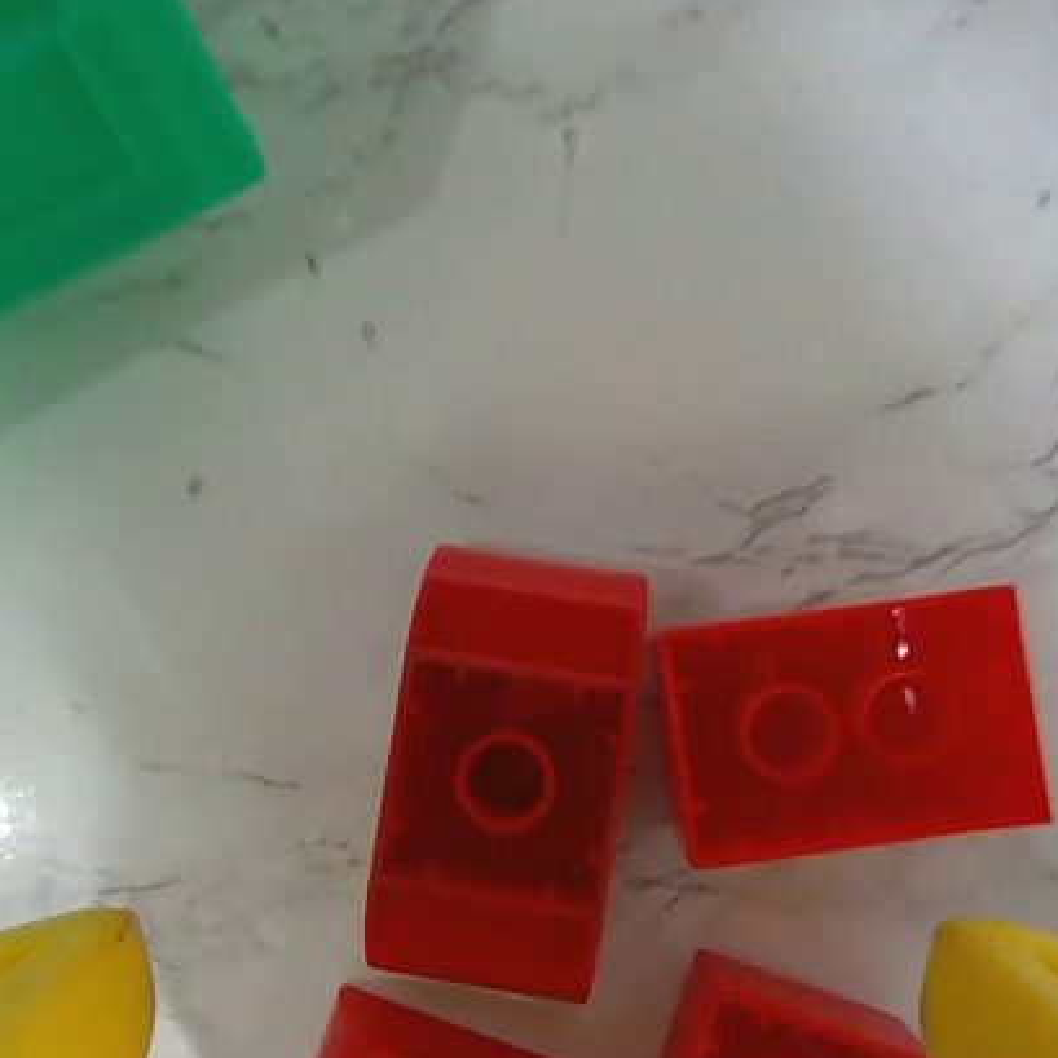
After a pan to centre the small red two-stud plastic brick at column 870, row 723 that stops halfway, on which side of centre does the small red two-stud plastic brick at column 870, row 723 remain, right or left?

right

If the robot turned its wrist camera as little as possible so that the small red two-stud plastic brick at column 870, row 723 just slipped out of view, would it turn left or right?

left

